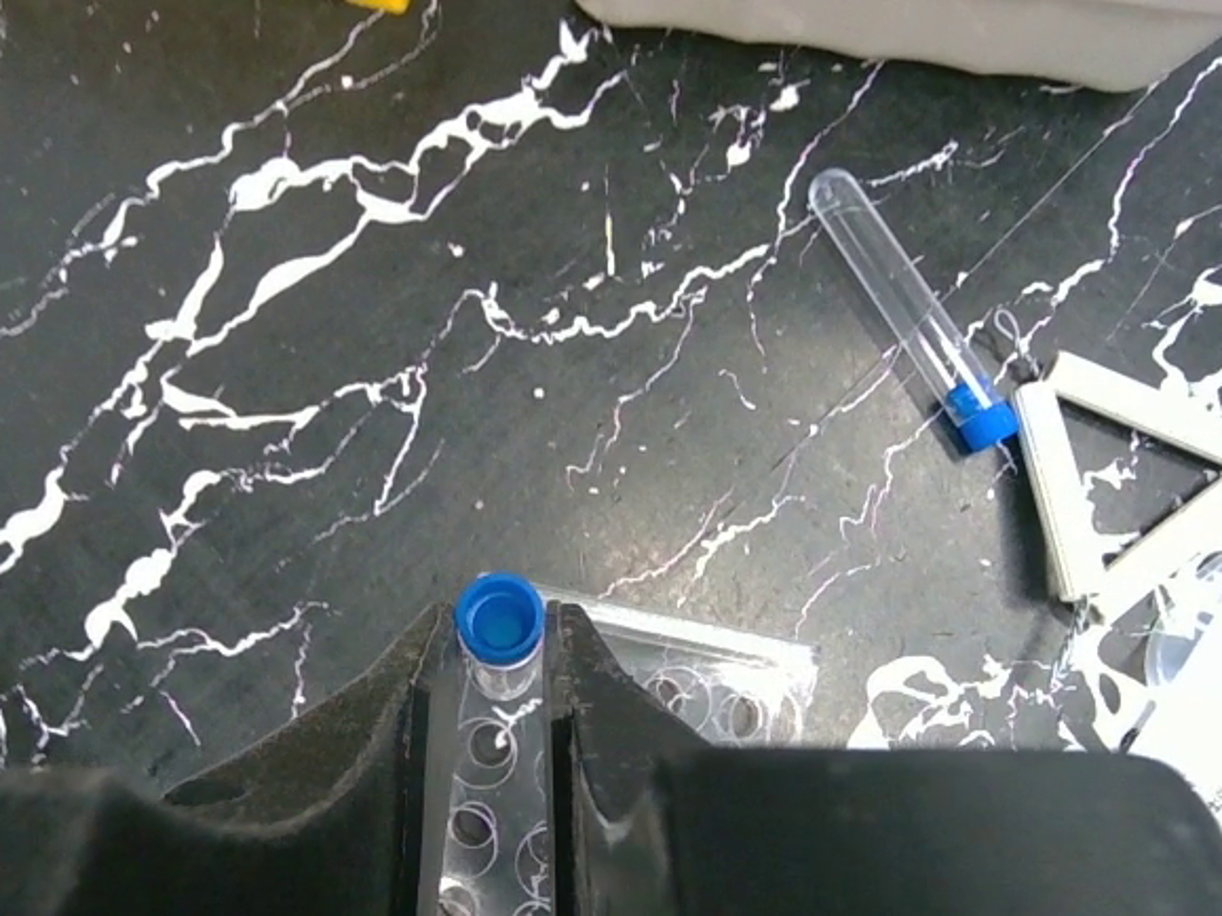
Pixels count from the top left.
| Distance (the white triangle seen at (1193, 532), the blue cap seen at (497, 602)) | 18.9 centimetres |
